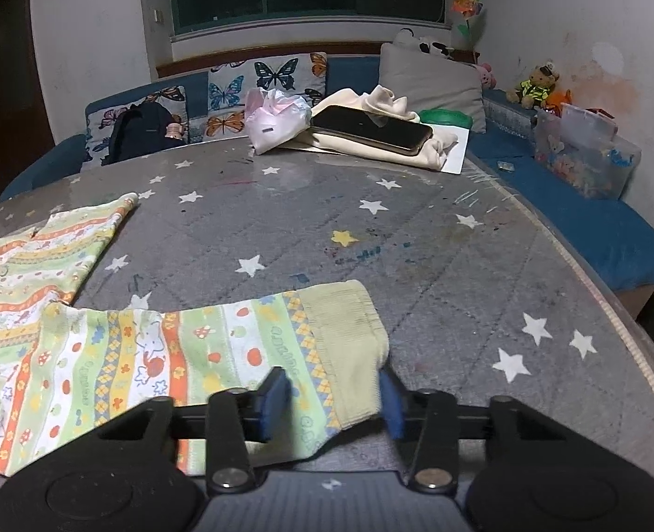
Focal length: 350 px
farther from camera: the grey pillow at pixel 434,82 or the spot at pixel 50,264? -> the grey pillow at pixel 434,82
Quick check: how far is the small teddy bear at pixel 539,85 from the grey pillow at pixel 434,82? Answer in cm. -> roughly 56.0 centimetres
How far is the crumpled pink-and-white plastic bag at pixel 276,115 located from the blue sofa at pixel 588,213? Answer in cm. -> roughly 107.0 centimetres
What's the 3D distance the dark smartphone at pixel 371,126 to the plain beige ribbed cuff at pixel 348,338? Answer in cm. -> roughly 34.5 centimetres
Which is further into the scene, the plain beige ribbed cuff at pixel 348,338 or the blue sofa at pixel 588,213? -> the blue sofa
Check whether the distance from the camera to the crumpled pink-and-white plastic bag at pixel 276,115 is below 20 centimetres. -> no
